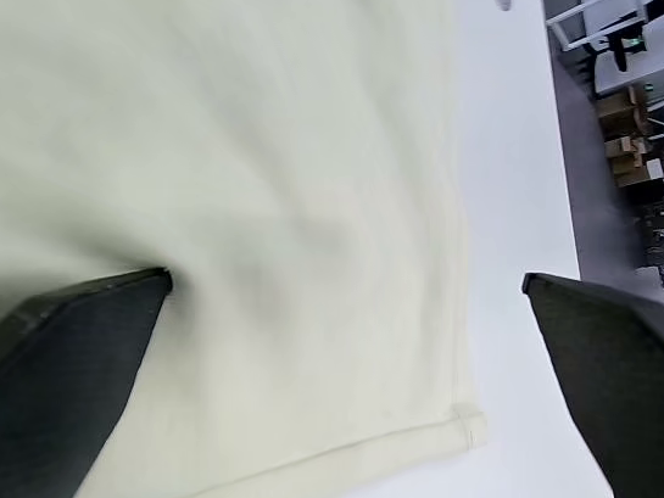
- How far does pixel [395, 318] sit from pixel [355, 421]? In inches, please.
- Approx. 1.8in.
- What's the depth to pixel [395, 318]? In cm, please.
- Approx. 15.7cm.
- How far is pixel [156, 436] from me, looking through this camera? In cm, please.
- Approx. 9.0cm.
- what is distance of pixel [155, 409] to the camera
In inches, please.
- Approx. 3.6in.
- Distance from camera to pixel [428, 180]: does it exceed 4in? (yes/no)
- Yes.
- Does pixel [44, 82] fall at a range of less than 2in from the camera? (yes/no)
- No.
